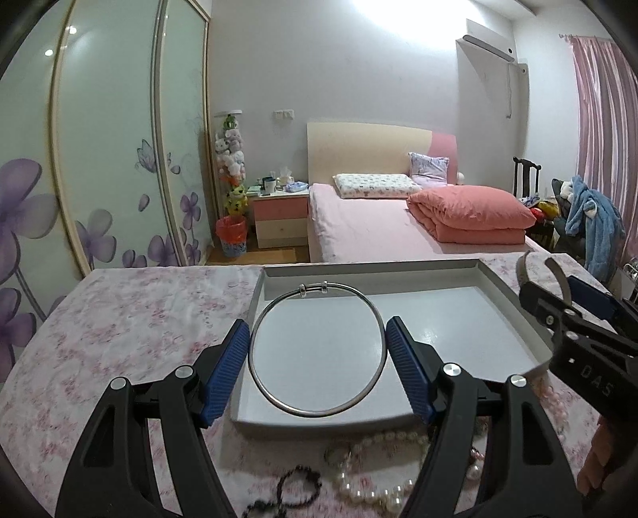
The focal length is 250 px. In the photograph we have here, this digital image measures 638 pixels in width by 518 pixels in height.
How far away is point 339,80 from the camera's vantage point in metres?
1.742

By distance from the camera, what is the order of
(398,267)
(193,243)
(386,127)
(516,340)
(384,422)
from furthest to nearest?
(386,127) > (193,243) > (398,267) > (516,340) > (384,422)

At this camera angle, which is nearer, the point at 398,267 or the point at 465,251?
the point at 398,267

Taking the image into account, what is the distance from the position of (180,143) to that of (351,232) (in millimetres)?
1302

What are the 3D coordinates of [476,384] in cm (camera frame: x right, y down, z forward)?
(5.3, 4.2, 6.2)

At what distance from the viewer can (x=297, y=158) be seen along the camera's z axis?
6.743 ft

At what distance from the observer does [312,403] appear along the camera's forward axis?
0.181 m

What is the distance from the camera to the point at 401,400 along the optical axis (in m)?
0.178

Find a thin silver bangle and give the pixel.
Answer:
[317,351]

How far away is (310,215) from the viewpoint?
181.0 centimetres

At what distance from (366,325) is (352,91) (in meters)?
2.198

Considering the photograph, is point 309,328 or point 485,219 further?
point 485,219

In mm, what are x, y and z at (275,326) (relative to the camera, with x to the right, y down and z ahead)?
(-47, 75, 265)

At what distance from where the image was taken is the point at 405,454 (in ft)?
0.438

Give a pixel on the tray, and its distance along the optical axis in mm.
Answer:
(514, 319), 235 mm

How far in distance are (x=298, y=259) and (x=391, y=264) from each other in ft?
5.259

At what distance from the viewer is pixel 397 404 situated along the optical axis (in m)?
0.176

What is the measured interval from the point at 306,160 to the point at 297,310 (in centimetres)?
201.1

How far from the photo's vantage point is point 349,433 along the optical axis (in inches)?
5.77
